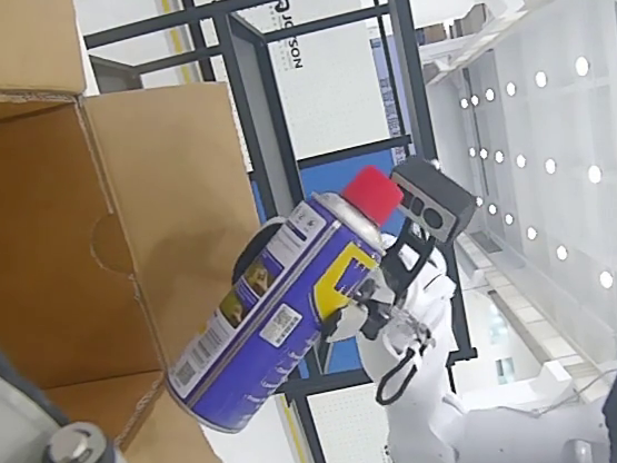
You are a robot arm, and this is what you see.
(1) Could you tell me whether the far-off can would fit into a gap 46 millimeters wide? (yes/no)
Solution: No.
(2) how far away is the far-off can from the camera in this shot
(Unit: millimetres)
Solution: 323 millimeters.
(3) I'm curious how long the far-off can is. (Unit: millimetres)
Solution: 193 millimeters.
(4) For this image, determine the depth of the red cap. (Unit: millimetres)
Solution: 342 millimeters.
